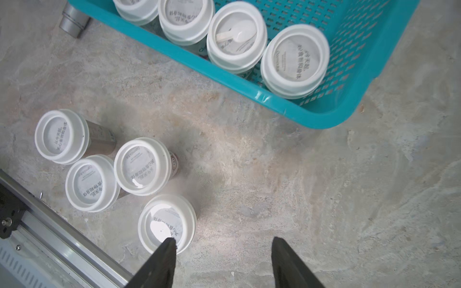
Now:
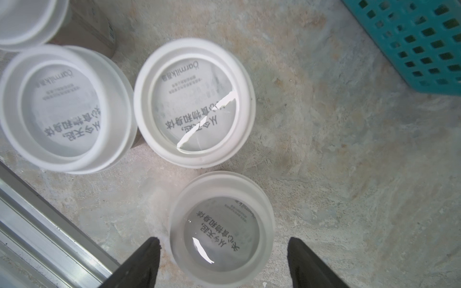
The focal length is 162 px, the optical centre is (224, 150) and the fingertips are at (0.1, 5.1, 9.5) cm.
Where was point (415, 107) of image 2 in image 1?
[291, 122]
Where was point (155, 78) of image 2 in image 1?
[122, 158]
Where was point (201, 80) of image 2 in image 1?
[142, 153]
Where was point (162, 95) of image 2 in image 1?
[127, 165]
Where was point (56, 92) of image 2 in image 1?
[86, 176]
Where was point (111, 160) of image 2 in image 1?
[110, 201]
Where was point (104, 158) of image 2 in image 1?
[106, 200]
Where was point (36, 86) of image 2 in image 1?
[79, 175]
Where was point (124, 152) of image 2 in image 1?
[116, 196]
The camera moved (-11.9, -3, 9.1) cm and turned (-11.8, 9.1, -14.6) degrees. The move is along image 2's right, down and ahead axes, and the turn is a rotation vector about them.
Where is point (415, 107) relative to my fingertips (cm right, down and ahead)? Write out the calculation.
Same point in image 1: (291, 122)
Lens distortion: small
Without the rotation = (291, 122) rotated by (11.8, -9.1, 14.6) degrees = (274, 104)
Disparity in x = 274 - 415 = -141 px
Pixels from centre = 274 - 224 = 50 px
Depth = (focal length · move right - pixels from centre · move ahead) / disparity = (162 · (-11.9) - 50 · 9.1) / (-141) = (-1927.8 - 455) / (-141) = -2382.8 / (-141) = 16.9 cm
Right of the camera ≈ 20.1 cm
Down from the camera ≈ -4.3 cm
From the fingertips = (right, down, depth) - fingertips = (20.1, -4.3, 16.9) - (0.1, 5.1, 9.5) = (20.0, -9.4, 7.4) cm
Between the fingers? no
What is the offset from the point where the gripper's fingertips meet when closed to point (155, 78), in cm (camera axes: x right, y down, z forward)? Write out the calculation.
Same point in image 1: (122, 158)
Lens distortion: small
Without the rotation = (122, 158) rotated by (11.8, -9.1, 14.6) degrees = (84, 90)
Disparity in x = 84 - 155 = -71 px
Pixels from centre = 84 - 224 = -140 px
Depth = (focal length · move right - pixels from centre · move ahead) / disparity = (162 · (-11.9) - (-140) · 9.1) / (-71) = (-1927.8 - (-1274)) / (-71) = -653.8 / (-71) = 9.2 cm
Right of the camera ≈ -4.0 cm
Down from the camera ≈ -3.9 cm
From the fingertips = (right, down, depth) - fingertips = (-4.0, -3.9, 9.2) - (0.1, 5.1, 9.5) = (-4.1, -9.0, -0.3) cm
Between the fingers? no
